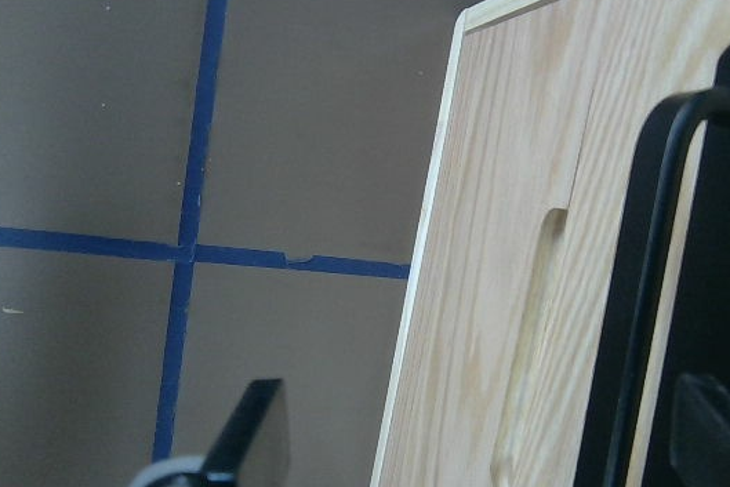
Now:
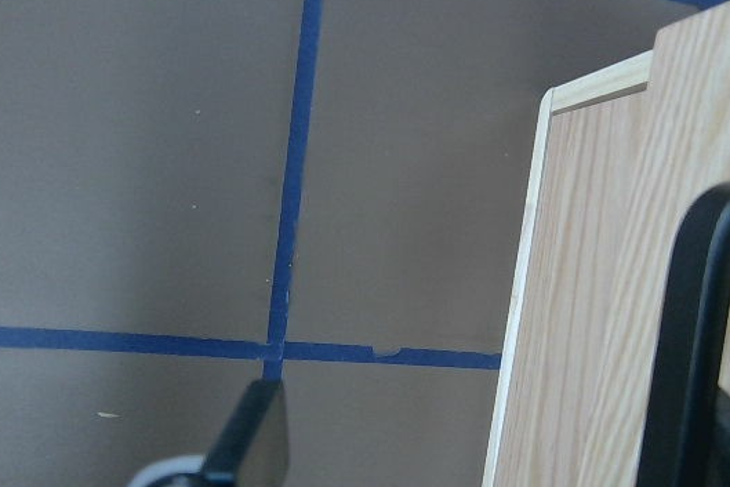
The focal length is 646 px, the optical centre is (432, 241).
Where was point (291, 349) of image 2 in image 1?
[203, 252]
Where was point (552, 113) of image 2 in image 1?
[465, 33]
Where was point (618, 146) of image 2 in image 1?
[520, 60]
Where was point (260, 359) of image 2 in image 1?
[170, 261]
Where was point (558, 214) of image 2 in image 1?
[465, 128]
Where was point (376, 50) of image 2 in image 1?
out of view
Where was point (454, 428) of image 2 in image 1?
[363, 333]
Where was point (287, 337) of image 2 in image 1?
[199, 240]
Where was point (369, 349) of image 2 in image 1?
[281, 255]
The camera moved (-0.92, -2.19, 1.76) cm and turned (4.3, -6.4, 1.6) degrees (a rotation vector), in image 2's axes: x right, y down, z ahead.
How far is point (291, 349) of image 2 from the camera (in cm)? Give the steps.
Match in image 1: (203, 252)
Lens distortion: small
Without the rotation = (203, 252) rotated by (-4.3, 6.4, -1.6) degrees = (282, 305)
Disparity in y = 305 − 349 = -44 px
Pixels from centre = 305 − 241 = 64 px
Depth = (focal length × move down − pixels from centre × move ahead) ÷ disparity = (646 × (-2.19) − 64 × 1.76) ÷ (-44) = (-1414.74 − 112.64) ÷ (-44) = -1527.38 ÷ (-44) = 34.7 cm
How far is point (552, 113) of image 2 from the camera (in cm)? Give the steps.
Match in image 1: (465, 33)
Lens distortion: small
Without the rotation = (465, 33) rotated by (-4.3, 6.4, -1.6) degrees = (531, 82)
Disparity in y = 82 − 113 = -31 px
Pixels from centre = 82 − 241 = -159 px
Depth = (focal length × move down − pixels from centre × move ahead) ÷ disparity = (646 × (-2.19) − (-159) × 1.76) ÷ (-31) = (-1414.74 − (-279.84)) ÷ (-31) = -1134.9 ÷ (-31) = 36.6 cm
